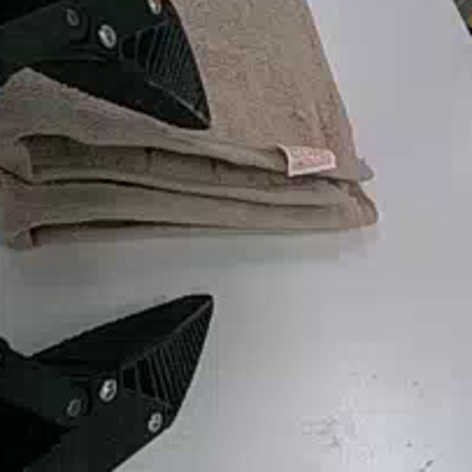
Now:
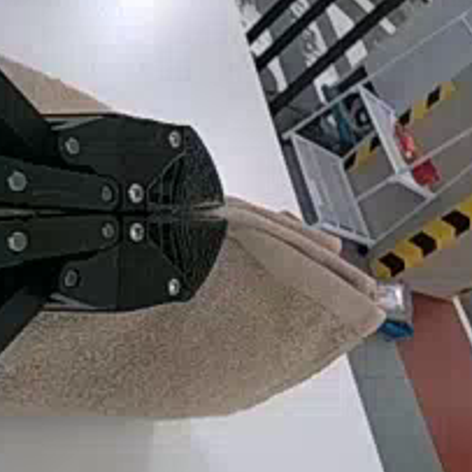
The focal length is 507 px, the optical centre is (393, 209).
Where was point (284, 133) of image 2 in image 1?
out of view
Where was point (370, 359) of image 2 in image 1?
hidden
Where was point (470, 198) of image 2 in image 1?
out of view
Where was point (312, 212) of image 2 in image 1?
out of view
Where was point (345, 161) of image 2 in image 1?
out of view
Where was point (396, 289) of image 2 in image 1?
out of view
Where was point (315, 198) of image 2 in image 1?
out of view
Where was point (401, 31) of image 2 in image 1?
out of view
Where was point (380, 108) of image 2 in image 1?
out of view
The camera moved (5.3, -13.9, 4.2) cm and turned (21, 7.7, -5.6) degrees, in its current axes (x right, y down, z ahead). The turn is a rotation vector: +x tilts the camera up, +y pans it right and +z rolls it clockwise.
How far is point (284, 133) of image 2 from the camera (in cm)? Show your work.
Same point in image 1: out of view, so can't triangulate
Depth ≈ 249.6 cm
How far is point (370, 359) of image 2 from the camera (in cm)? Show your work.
Same point in image 1: hidden, so can't triangulate
Depth ≈ 207.7 cm
